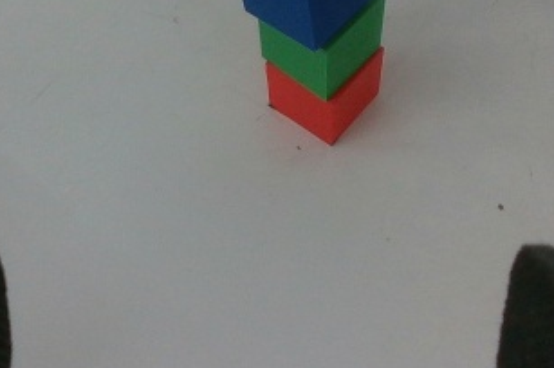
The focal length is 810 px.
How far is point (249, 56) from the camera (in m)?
0.540
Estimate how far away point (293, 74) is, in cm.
46.7
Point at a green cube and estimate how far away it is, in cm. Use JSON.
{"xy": [320, 67], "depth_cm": 43.8}
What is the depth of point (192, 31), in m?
0.556
